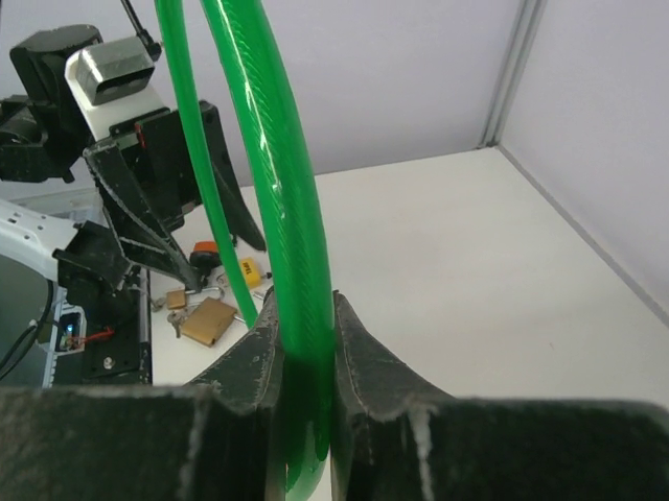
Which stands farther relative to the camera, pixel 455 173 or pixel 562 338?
pixel 455 173

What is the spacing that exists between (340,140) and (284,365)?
33.65 inches

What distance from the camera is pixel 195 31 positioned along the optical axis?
2.261 feet

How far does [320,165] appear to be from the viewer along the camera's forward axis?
0.936 m

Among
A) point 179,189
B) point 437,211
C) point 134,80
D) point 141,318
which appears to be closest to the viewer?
point 134,80

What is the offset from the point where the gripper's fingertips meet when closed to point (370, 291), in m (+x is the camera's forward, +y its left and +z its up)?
(0.525, -0.061, -0.044)

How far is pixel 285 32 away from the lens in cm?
72.9

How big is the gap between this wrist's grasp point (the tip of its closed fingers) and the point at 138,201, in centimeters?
22.1

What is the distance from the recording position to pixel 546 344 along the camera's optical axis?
62.2 centimetres

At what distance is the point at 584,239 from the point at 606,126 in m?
0.185

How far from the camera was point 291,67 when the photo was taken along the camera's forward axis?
0.772 metres

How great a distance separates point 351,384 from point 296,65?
778 millimetres

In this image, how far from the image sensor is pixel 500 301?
67.1cm

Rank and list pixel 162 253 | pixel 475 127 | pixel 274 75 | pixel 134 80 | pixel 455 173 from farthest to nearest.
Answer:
pixel 475 127 > pixel 455 173 > pixel 162 253 > pixel 134 80 > pixel 274 75

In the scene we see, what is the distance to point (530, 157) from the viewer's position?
0.901 m

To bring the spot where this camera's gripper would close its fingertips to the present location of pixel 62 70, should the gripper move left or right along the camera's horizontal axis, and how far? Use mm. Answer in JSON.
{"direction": "left", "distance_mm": 197}

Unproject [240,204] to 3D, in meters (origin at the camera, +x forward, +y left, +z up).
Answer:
(0.365, 0.076, 0.038)

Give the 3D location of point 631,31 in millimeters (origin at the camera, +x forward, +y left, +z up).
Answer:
(650, -421, 311)

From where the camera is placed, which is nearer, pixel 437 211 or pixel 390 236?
pixel 390 236

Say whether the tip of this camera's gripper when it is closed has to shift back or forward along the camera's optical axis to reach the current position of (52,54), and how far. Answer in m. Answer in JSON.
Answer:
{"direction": "forward", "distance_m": 0.170}

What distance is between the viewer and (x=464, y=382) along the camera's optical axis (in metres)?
0.577

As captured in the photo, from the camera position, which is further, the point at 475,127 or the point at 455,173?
the point at 475,127

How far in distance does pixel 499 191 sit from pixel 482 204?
0.174 feet

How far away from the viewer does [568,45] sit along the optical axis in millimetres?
762

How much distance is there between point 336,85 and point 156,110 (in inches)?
21.33

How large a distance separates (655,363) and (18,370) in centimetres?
83.5

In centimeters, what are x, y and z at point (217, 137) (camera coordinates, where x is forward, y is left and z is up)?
(35.3, 9.2, 9.0)
